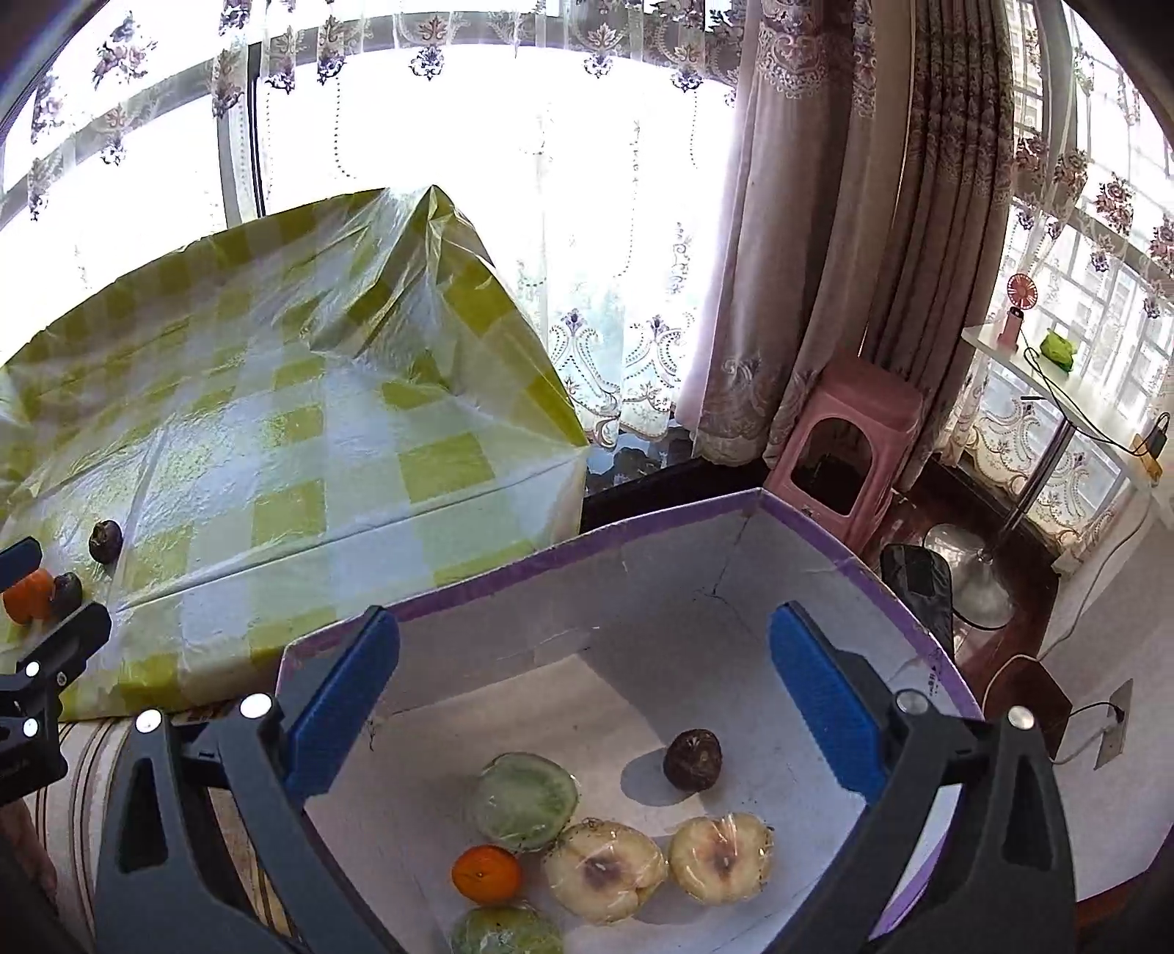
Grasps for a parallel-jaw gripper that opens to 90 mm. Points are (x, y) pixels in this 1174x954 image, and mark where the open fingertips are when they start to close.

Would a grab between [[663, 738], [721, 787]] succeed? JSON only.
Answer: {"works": true}

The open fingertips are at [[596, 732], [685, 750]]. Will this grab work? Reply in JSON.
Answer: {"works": false, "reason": "finger_hits_object"}

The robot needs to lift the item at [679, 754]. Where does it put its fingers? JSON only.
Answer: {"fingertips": [[658, 732], [723, 795]]}

